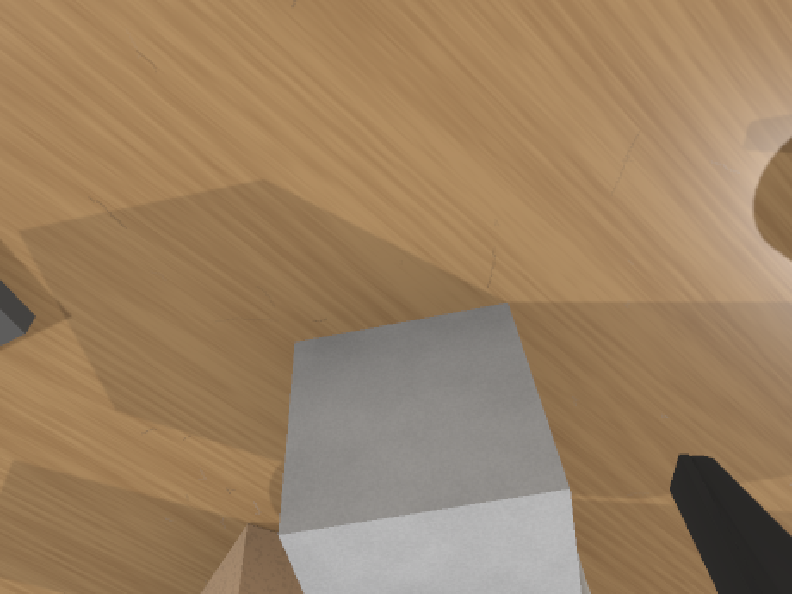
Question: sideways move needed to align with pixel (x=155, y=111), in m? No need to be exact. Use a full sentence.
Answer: The side-to-side move that centers the gripper on pixel (x=155, y=111) is 0.04 meters to the left.

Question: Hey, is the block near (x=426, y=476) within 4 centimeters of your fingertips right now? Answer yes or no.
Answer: No.

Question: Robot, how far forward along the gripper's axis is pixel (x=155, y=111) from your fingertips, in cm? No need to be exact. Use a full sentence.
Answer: In the pointing direction, the distance still to close between the jaws and pixel (x=155, y=111) is 10 centimeters.

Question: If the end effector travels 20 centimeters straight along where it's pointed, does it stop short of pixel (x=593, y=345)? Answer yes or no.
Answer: No.

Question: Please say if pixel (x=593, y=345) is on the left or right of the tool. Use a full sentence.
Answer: In the photo, pixel (x=593, y=345) is found to the right of the gripper.

